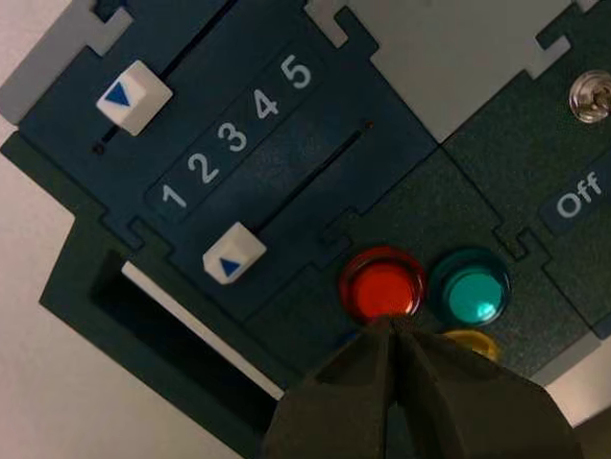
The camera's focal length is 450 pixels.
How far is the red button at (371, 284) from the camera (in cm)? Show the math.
Physical size ≈ 3.2 cm
Endpoints: (338, 291), (423, 274)
Apparent size = √((423 − 338)² + (291 − 274)²) = 87 px
Depth = focal length × physical size / apparent size = 450 × 3.2 / 87 = 16.6 cm
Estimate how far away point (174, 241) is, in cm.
16.1
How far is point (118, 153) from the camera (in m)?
0.150
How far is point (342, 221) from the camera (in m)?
0.162
